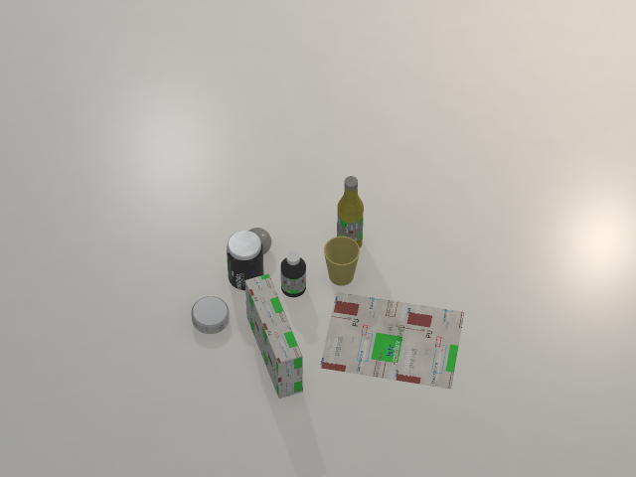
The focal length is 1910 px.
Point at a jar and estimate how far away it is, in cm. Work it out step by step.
Pixel: (243, 257)
Endpoints: (244, 230), (245, 279)
Apparent size = √((245 - 244)² + (279 - 230)²) = 49 px
True size ≈ 11.2 cm
Depth = focal length · true size / apparent size = 1910 · 11.2 / 49 = 436.6 cm
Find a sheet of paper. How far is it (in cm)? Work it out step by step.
Pixel: (393, 340)
Endpoints: (328, 329), (457, 350)
Apparent size = √((457 - 328)² + (350 - 329)²) = 131 px
True size ≈ 29.7 cm
Depth = focal length · true size / apparent size = 1910 · 29.7 / 131 = 433.0 cm
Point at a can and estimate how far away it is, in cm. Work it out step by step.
Pixel: (210, 315)
Endpoints: (192, 315), (229, 315)
Apparent size = 229 - 192 = 37 px
True size ≈ 8.3 cm
Depth = focal length · true size / apparent size = 1910 · 8.3 / 37 = 428.5 cm
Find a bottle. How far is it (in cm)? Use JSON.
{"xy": [293, 275], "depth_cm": 431.2}
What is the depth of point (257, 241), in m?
4.308
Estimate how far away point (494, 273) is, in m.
4.421
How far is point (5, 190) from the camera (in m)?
4.563
